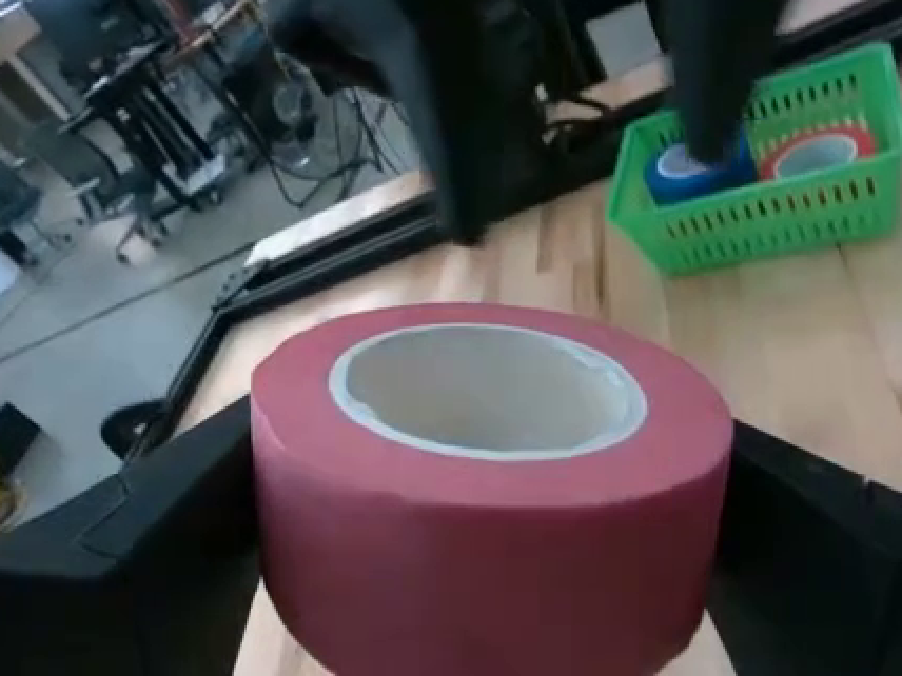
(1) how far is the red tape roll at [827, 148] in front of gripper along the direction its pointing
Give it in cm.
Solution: 31.4
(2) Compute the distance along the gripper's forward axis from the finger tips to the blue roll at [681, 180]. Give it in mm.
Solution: 318
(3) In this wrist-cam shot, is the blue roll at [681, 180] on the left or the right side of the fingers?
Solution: right
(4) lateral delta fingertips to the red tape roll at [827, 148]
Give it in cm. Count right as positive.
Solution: 23.7
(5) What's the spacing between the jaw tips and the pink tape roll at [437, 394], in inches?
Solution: 0.3
